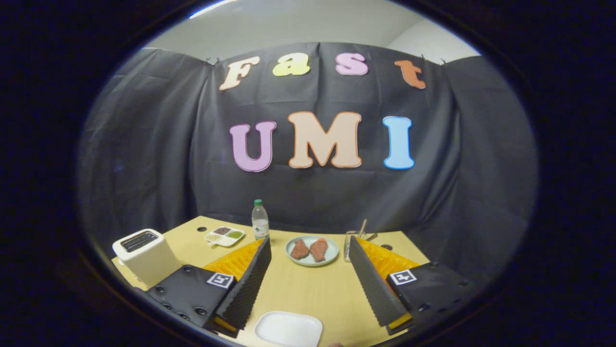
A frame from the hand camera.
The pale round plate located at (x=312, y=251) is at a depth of 52.2 cm.
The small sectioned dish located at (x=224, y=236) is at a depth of 55.8 cm.
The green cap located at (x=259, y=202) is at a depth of 54.5 cm.
